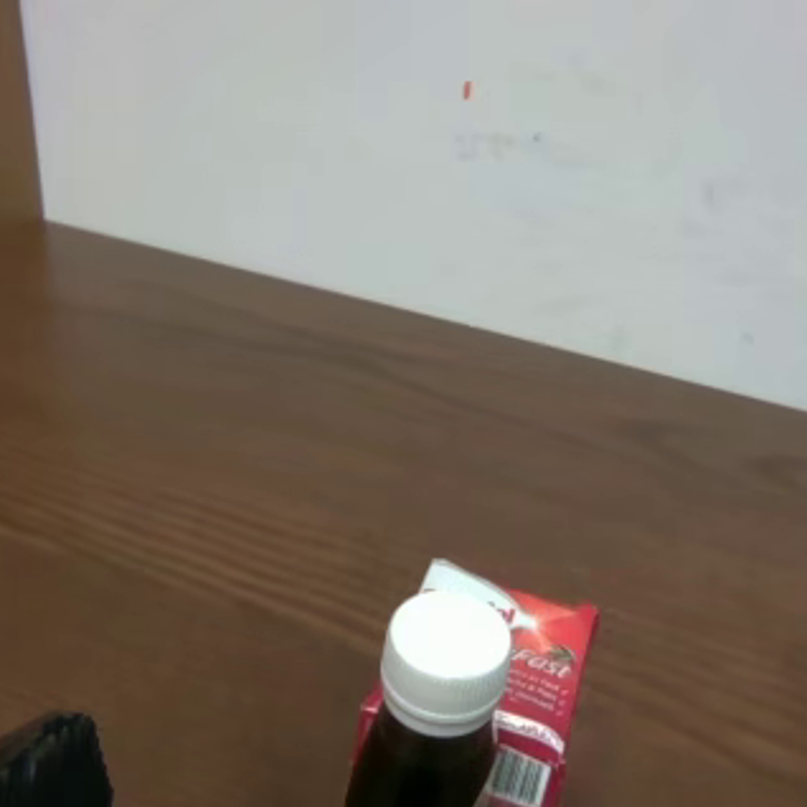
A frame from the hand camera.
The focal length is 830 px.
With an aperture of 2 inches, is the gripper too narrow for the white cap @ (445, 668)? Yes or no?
no
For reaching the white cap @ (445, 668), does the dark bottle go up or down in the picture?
up
